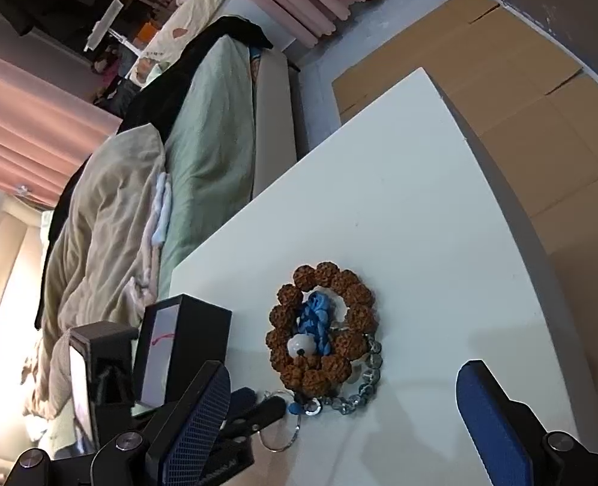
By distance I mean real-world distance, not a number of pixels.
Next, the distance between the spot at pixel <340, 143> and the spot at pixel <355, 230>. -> Roughly 10.4 centimeters.
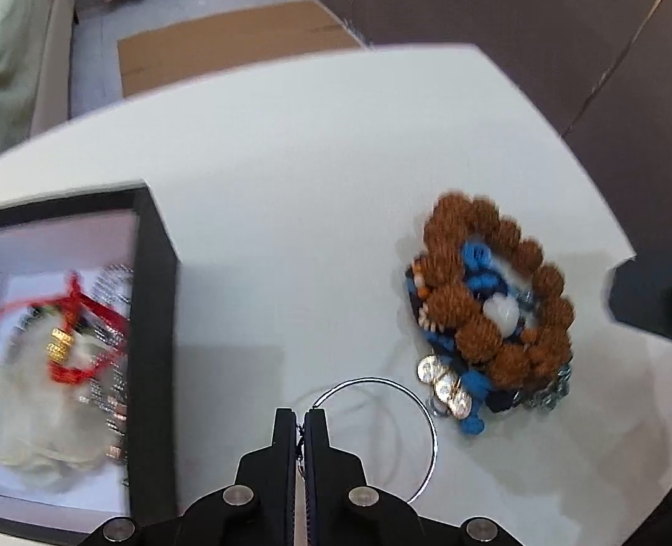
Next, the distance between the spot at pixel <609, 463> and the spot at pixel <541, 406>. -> Roughly 6.2 centimeters.
